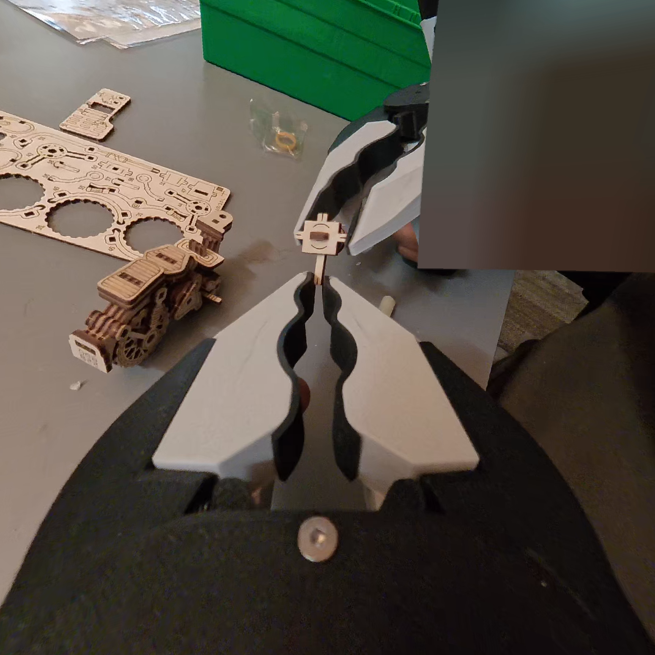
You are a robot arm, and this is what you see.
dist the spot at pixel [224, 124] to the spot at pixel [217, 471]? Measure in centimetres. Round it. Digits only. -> 32
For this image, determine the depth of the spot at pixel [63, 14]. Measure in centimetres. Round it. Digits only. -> 31
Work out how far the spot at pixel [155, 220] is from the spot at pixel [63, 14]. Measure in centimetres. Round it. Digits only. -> 29
